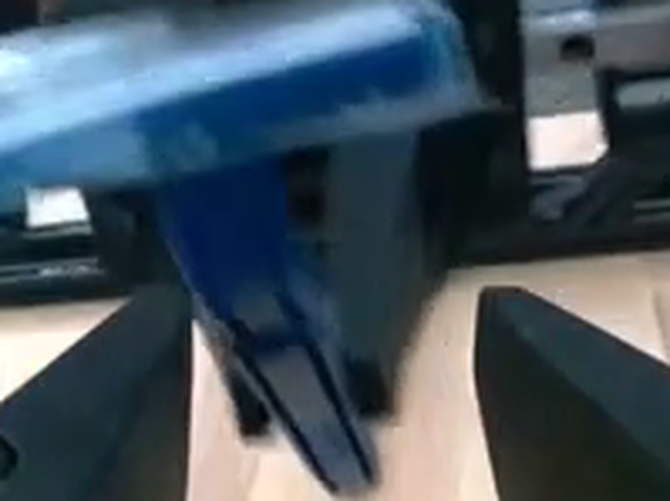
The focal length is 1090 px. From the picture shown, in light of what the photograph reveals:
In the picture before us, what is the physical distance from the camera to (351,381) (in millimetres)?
129

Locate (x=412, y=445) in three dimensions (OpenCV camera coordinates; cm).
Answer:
(3.4, 8.7, 50.9)

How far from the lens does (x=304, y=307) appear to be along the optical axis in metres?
0.121

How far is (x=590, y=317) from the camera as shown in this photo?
565mm

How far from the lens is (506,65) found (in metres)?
0.179

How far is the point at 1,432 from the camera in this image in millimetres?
74

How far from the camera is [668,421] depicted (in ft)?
0.256

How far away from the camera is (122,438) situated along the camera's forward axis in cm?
7.5

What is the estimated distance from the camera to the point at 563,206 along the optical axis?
61.1 cm

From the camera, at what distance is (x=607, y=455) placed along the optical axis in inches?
3.13

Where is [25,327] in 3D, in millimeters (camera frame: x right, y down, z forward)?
(-191, 47, 661)

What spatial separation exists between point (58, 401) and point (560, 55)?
13.8 cm

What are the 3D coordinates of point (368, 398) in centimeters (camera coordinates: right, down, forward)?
(0.4, 1.7, 13.1)
